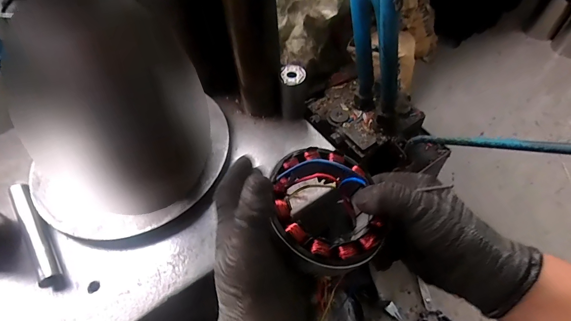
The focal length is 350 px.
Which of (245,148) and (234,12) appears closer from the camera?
(234,12)

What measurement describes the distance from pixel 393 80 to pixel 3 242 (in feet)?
1.90

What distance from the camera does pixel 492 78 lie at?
1.11m

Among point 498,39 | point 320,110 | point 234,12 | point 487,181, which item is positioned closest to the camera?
point 234,12

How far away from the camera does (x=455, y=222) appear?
0.28 meters

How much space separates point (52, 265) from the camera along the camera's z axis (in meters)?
0.40

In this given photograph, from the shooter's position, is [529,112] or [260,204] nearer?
[260,204]

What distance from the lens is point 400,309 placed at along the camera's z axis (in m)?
0.77

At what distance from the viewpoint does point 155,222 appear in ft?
1.36

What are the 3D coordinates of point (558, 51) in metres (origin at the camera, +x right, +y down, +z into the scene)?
(0.991, -0.396, 1.264)

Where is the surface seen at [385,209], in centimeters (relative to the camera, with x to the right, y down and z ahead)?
(8.5, 4.1, 29.5)

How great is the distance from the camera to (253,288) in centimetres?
23.3

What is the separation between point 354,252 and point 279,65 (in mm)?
290

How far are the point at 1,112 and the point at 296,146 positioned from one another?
0.86m

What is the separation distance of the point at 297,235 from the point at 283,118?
28.2 cm

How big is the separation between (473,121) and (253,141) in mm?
859

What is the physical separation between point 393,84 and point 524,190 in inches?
25.75

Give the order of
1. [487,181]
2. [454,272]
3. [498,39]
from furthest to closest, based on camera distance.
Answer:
[498,39]
[487,181]
[454,272]

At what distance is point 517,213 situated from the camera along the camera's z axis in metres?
0.97

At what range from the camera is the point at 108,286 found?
398 mm

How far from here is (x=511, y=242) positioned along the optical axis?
0.29 m

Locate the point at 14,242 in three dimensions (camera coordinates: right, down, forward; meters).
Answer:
(-0.337, 0.102, 0.432)

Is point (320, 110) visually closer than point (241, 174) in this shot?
No
